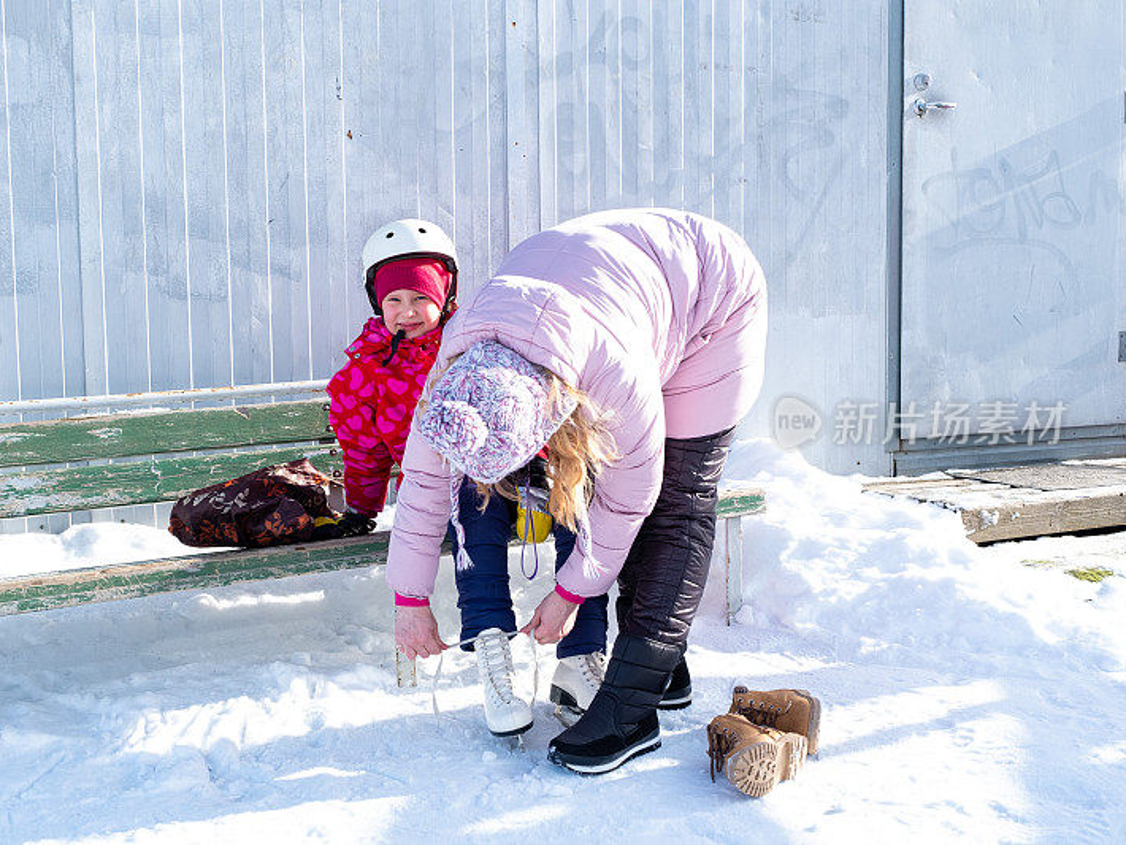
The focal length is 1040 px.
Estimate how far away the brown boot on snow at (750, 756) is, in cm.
226.4
